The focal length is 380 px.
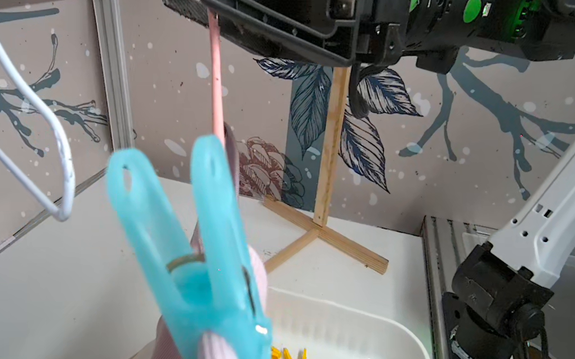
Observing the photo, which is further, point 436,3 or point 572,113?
point 572,113

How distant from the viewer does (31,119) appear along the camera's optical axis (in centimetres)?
69.5

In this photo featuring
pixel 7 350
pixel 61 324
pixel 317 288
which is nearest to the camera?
pixel 7 350

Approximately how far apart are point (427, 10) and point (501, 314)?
0.37 metres

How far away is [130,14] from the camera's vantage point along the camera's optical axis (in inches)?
31.10

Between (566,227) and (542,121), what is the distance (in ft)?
1.14

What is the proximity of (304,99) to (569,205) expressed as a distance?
46.9 centimetres

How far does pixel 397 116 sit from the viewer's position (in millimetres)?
774

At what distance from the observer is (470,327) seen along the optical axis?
1.707ft

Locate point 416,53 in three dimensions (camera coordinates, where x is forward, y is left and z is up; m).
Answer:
(0.255, -0.077, 0.074)

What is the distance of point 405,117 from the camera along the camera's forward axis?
0.77m

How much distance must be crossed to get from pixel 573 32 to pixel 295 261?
49.2cm

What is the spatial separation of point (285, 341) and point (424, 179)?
0.45 meters

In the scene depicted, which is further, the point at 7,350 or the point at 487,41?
the point at 7,350

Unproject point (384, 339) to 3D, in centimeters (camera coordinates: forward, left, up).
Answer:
(51.6, -11.9, -19.3)

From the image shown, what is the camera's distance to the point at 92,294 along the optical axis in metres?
0.55

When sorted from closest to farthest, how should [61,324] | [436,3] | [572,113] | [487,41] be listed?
[436,3]
[487,41]
[61,324]
[572,113]

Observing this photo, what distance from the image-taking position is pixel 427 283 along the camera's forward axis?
2.253 feet

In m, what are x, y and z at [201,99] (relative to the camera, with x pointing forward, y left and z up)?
(0.843, 0.200, 0.170)

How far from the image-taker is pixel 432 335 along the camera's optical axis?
59.7 cm

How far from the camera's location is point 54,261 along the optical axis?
598mm

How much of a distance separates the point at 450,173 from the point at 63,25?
826mm

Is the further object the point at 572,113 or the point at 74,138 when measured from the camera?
the point at 74,138
